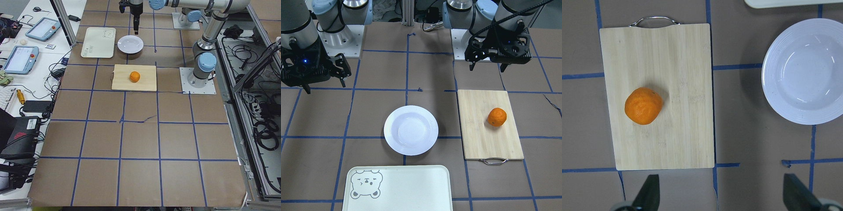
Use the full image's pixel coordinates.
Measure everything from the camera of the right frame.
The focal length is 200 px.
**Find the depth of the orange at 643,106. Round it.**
41 cm

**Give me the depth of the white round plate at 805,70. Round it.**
46 cm

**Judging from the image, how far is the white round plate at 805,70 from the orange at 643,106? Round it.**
36 cm

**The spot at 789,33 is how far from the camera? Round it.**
42 cm

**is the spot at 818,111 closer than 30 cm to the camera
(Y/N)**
N

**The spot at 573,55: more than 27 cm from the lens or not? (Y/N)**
Y

